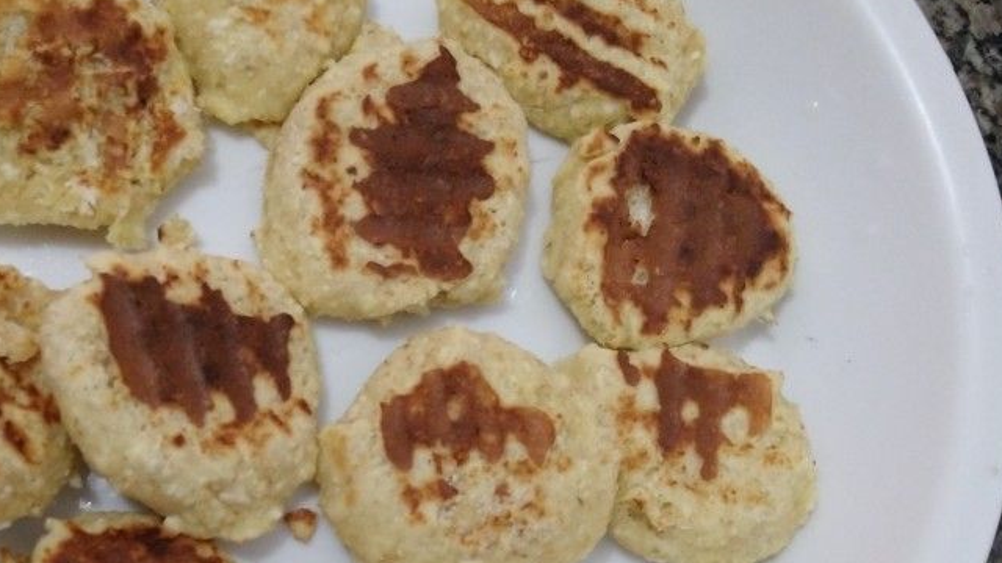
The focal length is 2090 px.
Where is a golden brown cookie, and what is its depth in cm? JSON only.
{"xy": [187, 387], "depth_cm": 39.0}
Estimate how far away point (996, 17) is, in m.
0.487
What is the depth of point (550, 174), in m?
0.456
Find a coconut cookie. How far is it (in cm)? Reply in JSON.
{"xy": [43, 103], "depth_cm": 40.7}
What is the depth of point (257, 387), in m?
0.398
